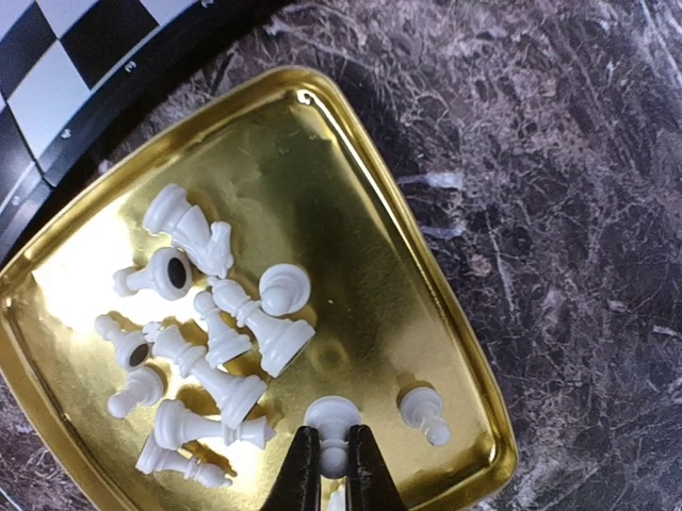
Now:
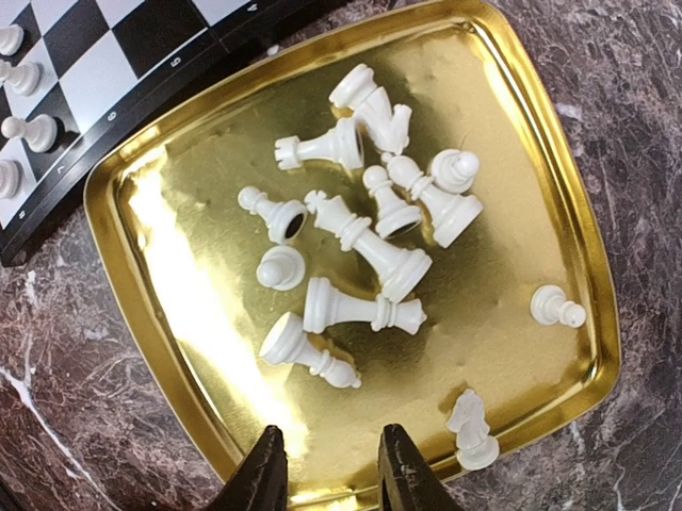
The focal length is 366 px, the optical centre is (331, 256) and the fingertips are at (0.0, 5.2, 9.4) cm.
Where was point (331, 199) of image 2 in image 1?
[166, 329]
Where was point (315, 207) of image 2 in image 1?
[152, 337]
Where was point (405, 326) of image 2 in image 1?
[253, 442]
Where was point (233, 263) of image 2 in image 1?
[107, 379]
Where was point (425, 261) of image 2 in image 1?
[257, 389]
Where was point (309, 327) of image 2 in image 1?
[163, 446]
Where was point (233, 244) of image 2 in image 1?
[102, 363]
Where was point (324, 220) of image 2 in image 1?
[159, 351]
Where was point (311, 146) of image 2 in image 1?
[138, 278]
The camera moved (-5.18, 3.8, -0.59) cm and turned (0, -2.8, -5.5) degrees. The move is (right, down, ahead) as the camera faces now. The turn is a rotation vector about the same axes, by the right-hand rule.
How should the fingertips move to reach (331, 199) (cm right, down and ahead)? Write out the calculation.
In image 1: (166, 329)
Lens distortion: too large to triangulate
Depth by eye ~ 11.9 cm
Right of the camera = (x - centre x) * depth / focal length = (331 - 331) * 11.9 / 366 = 0.0 cm
Down from the camera = (y - centre y) * depth / focal length = (199 - 256) * 11.9 / 366 = -1.9 cm
Offset = (right, down, depth) - fingertips = (0.0, -1.9, 11.9) - (0.0, 5.2, 9.4) = (0.0, -7.1, 2.5) cm
Between the fingers? no
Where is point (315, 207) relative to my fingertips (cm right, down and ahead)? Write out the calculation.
In image 1: (152, 337)
Lens distortion: too large to triangulate
Depth by eye ~ 12.0 cm
Right of the camera = (x - centre x) * depth / focal length = (315 - 331) * 12.0 / 366 = -0.5 cm
Down from the camera = (y - centre y) * depth / focal length = (207 - 256) * 12.0 / 366 = -1.6 cm
Offset = (right, down, depth) - fingertips = (-0.5, -1.6, 12.0) - (0.0, 5.2, 9.4) = (-0.5, -6.8, 2.6) cm
Between the fingers? no
